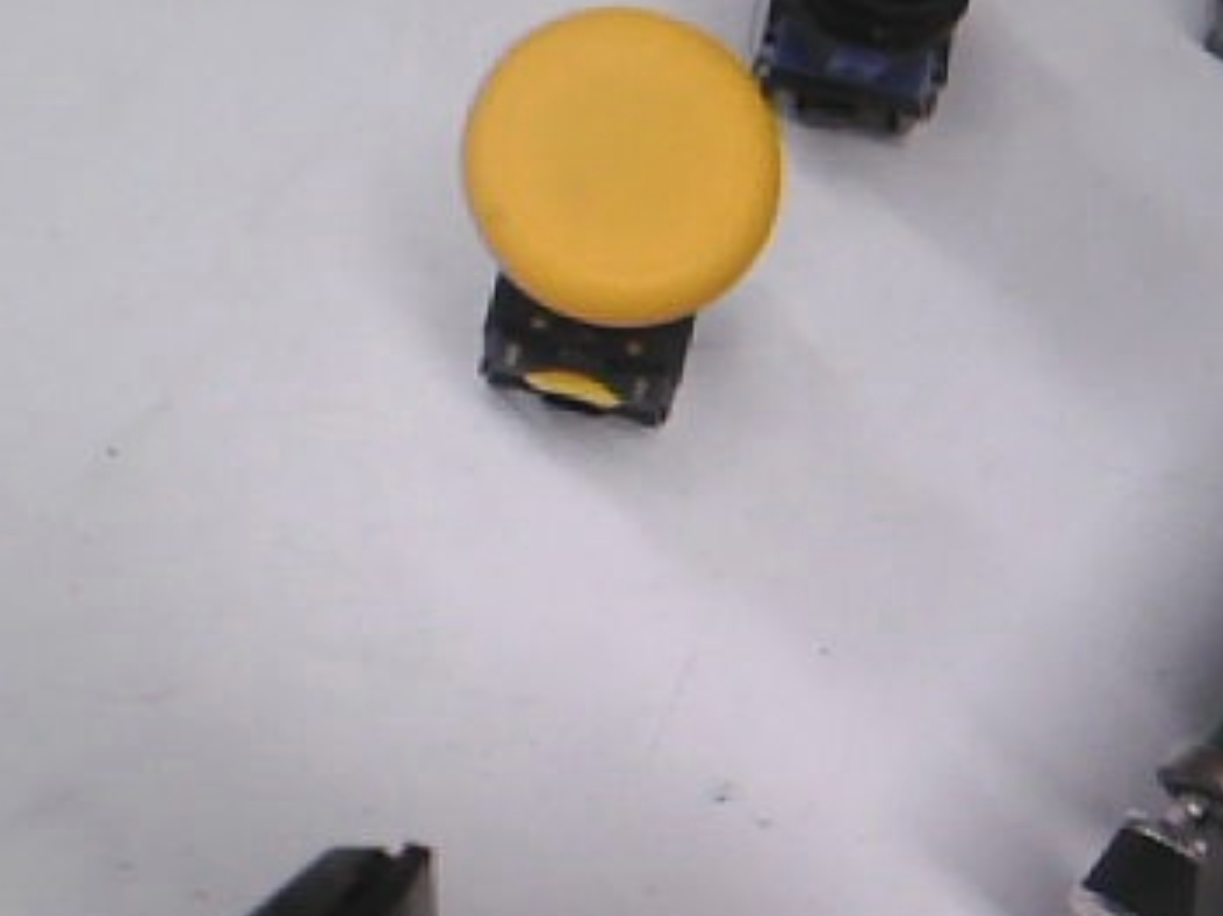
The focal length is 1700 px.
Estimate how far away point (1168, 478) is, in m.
0.29
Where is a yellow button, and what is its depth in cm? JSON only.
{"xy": [618, 154], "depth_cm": 20.2}
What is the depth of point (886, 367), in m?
0.28
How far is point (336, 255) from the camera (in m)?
0.27
